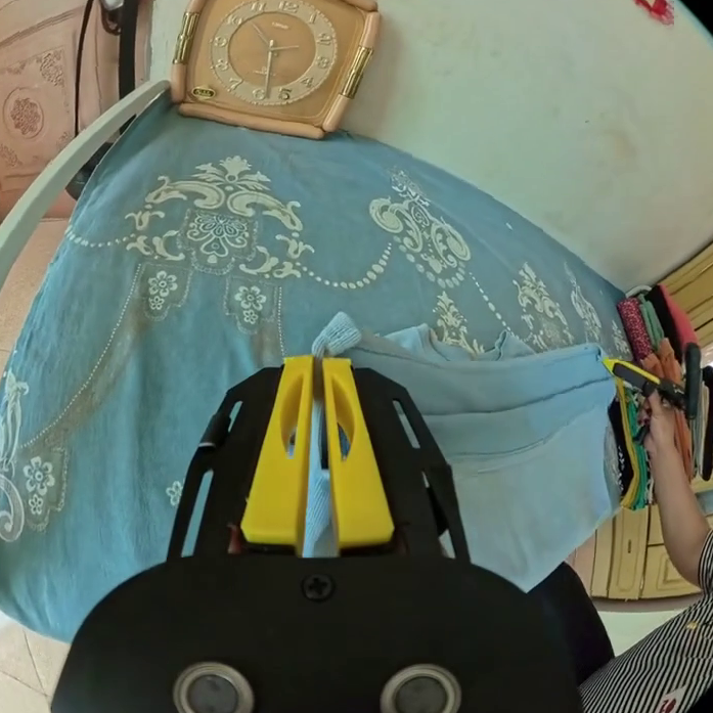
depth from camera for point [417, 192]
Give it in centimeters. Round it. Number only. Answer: 65
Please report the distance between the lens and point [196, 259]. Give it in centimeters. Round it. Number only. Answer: 34
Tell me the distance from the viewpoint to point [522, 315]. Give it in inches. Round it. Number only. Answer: 25
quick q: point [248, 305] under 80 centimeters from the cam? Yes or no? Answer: Yes
